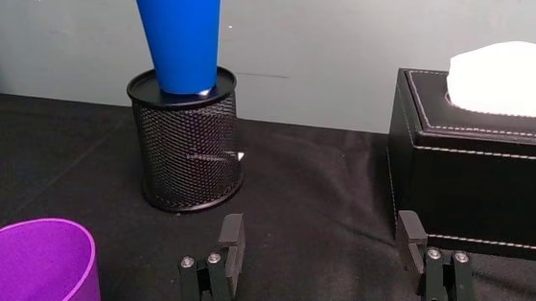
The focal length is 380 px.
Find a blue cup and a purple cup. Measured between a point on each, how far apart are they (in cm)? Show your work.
Blue cup: at (179, 5), depth ≈ 24.8 cm
Purple cup: at (42, 287), depth ≈ 19.1 cm
Offset in the image plane ≈ 16.7 cm
Depth offset = 24.8 - 19.1 = 5.7 cm
Distance = √(offset in the image plane² + depth offset²) = √(16.7² + 5.7²) = 17.6 cm
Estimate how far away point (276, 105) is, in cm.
74.0
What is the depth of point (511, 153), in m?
0.234
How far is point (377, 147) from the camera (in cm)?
40.2
